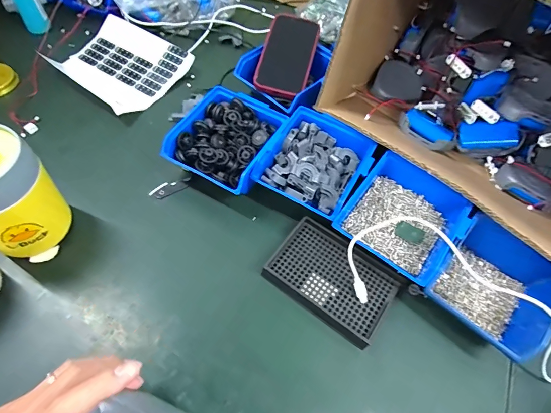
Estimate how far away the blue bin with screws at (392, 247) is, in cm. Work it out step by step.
Opposite edges: (356, 189), (447, 252)
Physical size ≈ 13.2 cm
Size in the image = √((447 - 356)² + (252 - 189)²) = 111 px
Focal length ≈ 350 px
Depth = focal length · physical size / size in the image = 350 · 13.2 / 111 = 41.6 cm
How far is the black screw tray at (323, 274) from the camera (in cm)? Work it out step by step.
Opposite edges: (282, 242), (381, 317)
Physical size ≈ 14.1 cm
Size in the image = √((381 - 282)² + (317 - 242)²) = 124 px
Depth = focal length · physical size / size in the image = 350 · 14.1 / 124 = 39.8 cm
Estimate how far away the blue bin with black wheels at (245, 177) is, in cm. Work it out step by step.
Opposite edges: (165, 135), (253, 182)
Physical size ≈ 13.5 cm
Size in the image = √((253 - 165)² + (182 - 135)²) = 100 px
Depth = focal length · physical size / size in the image = 350 · 13.5 / 100 = 47.2 cm
